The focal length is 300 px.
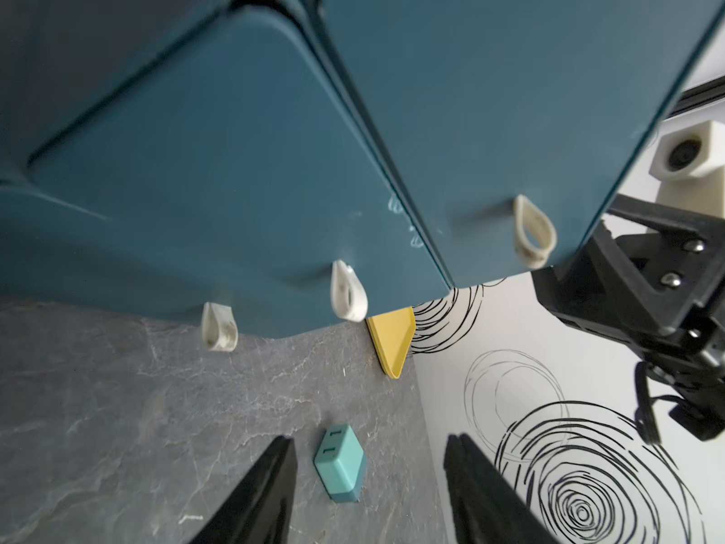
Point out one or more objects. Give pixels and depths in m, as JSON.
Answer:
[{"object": "teal plug", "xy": [340, 471], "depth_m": 0.254}]

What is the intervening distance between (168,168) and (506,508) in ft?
0.33

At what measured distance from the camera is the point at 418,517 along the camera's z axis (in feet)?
1.46

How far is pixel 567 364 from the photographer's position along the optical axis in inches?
23.44

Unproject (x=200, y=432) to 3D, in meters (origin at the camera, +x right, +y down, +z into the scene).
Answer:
(-0.093, 0.087, 0.177)

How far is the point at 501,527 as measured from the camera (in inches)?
2.28

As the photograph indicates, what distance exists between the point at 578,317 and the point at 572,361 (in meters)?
0.49

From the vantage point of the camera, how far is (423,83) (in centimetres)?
6.0

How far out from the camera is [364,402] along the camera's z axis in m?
0.38

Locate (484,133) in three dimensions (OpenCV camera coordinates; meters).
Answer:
(0.031, -0.032, 0.075)

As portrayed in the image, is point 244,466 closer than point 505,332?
Yes

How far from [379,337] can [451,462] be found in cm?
36.4

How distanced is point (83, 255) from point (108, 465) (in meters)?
0.09

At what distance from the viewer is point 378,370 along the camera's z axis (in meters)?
0.45

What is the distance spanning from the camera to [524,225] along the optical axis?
0.346 ft

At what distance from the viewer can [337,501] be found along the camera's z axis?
266 millimetres

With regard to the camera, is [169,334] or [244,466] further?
[244,466]

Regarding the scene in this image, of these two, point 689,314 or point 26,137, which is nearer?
point 26,137
